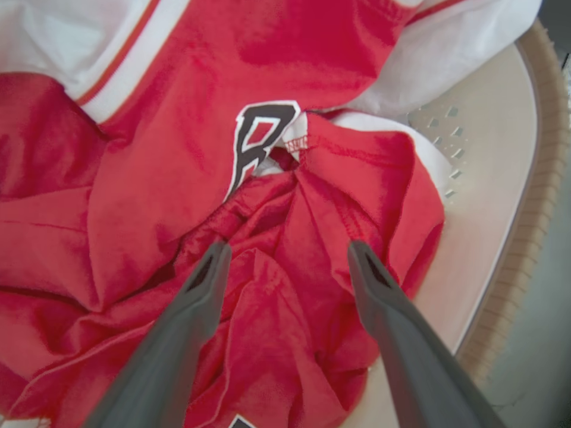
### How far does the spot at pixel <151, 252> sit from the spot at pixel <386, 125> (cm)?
approximately 14.4 cm

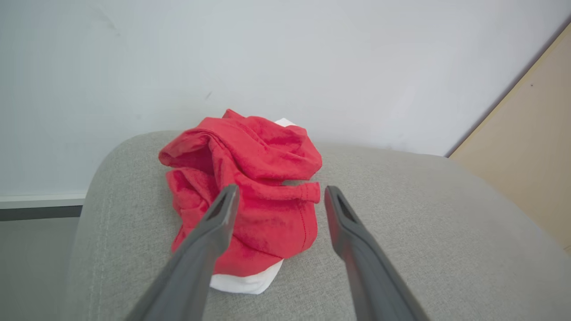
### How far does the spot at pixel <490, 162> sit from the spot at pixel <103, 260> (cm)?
approximately 120.5 cm

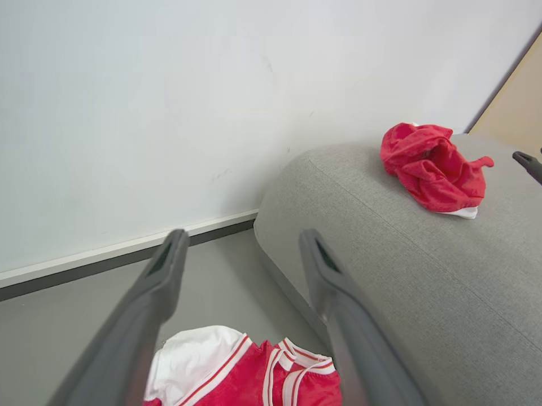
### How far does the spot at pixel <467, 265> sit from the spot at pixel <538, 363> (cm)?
approximately 12.9 cm

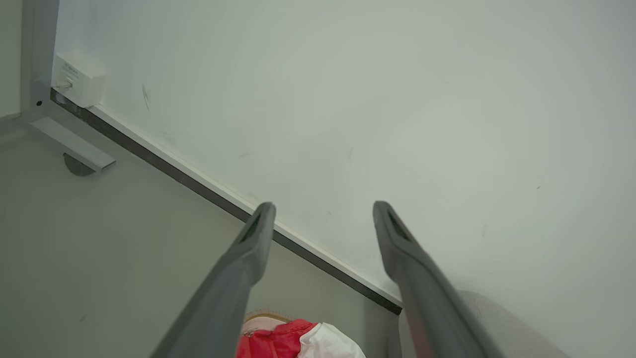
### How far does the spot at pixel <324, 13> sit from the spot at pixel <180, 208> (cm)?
approximately 57.1 cm

